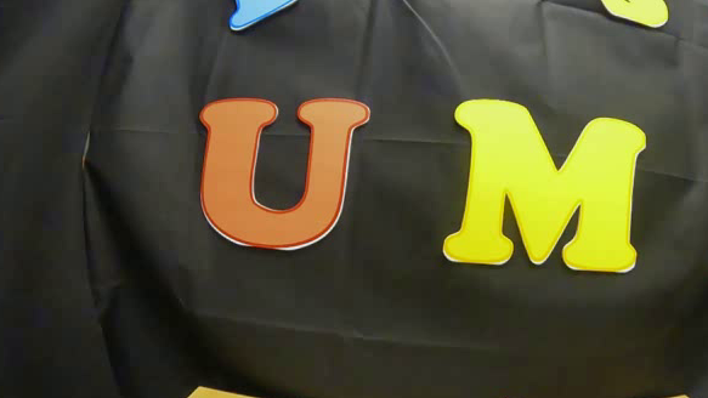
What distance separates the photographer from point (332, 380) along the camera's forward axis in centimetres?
61.4

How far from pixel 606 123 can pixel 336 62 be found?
0.483m

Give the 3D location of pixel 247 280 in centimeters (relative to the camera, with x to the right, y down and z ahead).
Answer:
(-18.8, 15.5, 64.2)

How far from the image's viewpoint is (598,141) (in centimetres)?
55.7

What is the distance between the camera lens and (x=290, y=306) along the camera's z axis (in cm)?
62.8

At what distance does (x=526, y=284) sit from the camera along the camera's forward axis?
0.564 metres

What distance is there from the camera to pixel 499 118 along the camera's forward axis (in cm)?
58.9

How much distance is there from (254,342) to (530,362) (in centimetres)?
49.1

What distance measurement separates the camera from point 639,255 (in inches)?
20.93

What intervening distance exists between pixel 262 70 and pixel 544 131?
50.7cm

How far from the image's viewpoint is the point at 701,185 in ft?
1.691

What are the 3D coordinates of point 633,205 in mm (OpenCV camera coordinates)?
(472, -3, 540)

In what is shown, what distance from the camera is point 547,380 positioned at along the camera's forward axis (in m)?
0.555

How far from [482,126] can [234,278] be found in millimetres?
507

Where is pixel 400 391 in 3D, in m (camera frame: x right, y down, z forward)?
(0.072, 0.378, 0.595)

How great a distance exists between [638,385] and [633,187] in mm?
443

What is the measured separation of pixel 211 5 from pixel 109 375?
0.921 meters

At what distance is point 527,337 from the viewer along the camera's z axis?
22.10 inches
